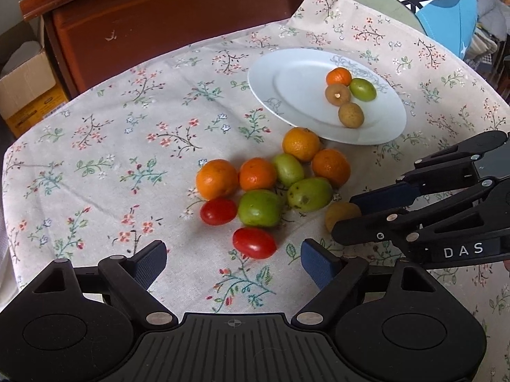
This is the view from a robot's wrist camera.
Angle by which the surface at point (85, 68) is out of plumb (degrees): 0
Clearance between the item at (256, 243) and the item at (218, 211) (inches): 0.5
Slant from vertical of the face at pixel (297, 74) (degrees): 86
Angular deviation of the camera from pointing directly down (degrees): 34
